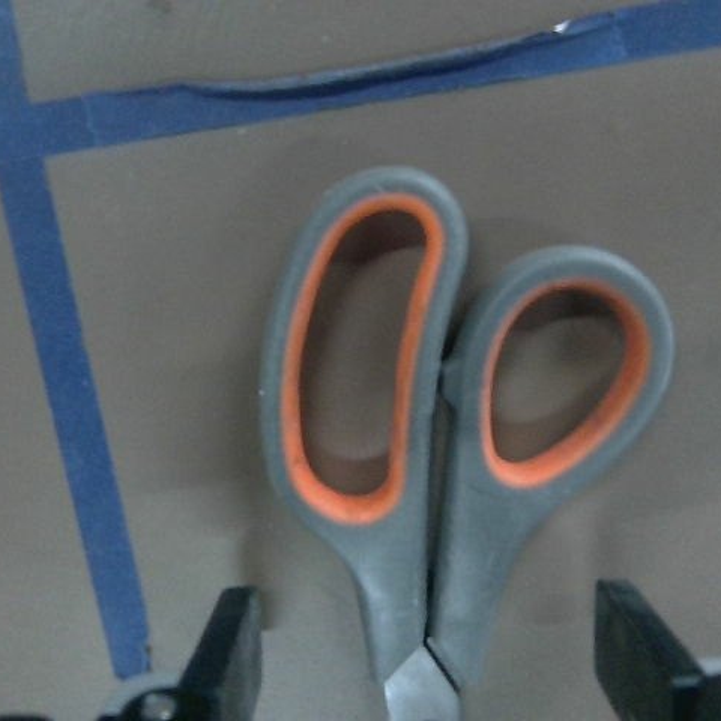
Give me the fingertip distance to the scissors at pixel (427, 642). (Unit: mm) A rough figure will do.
12
